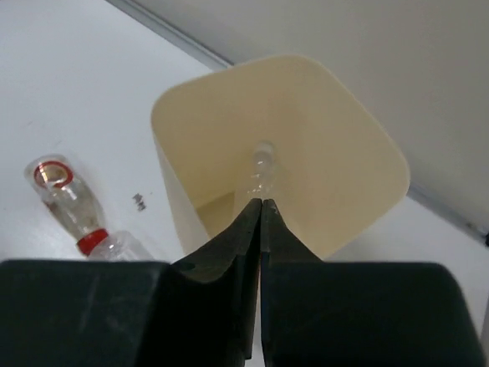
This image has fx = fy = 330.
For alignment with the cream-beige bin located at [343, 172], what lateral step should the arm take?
Roughly 8.7 cm right.
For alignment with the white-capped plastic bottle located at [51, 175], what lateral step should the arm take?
Roughly 30.2 cm left.
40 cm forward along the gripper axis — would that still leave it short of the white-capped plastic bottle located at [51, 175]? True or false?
false
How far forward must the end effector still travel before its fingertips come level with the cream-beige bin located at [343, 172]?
Around 16.9 cm forward.
